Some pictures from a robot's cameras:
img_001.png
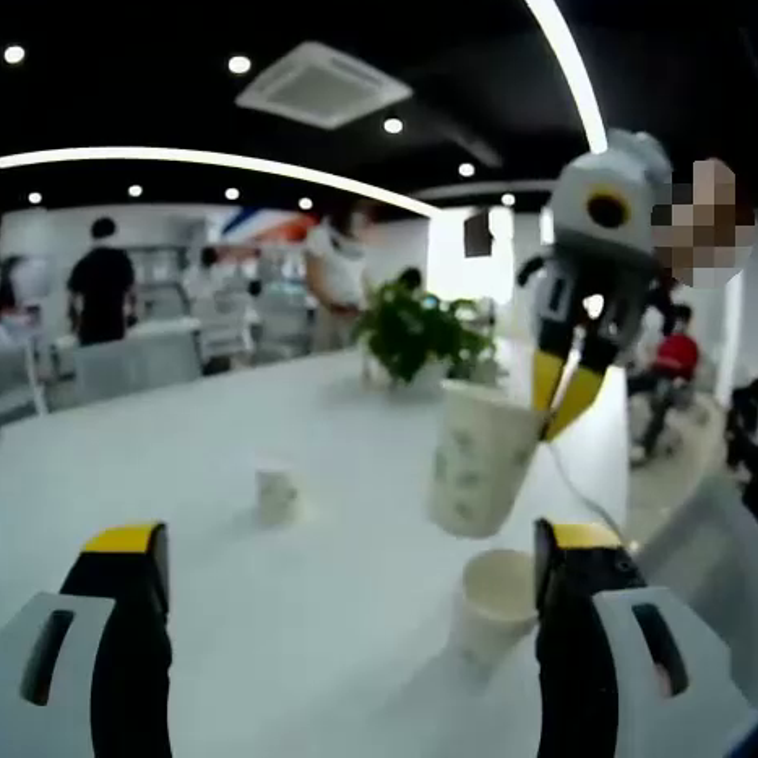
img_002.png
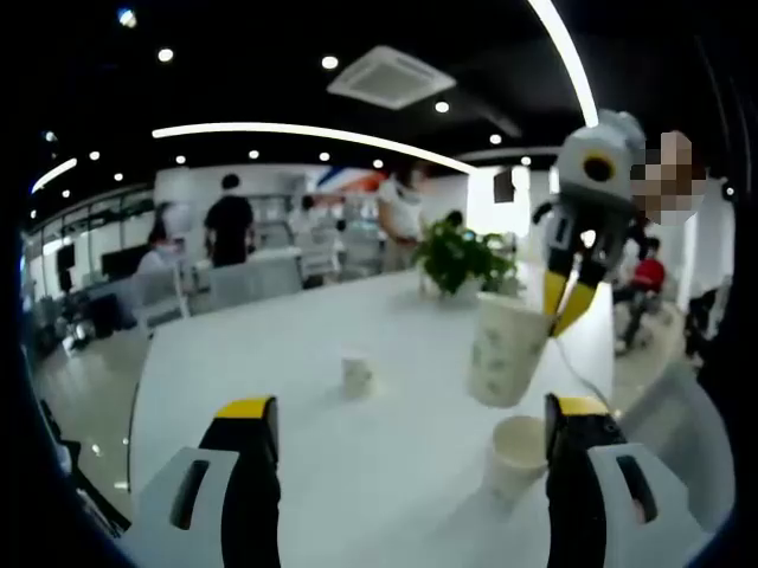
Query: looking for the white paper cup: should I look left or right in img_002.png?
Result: Right
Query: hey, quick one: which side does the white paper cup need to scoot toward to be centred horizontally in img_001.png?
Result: Left
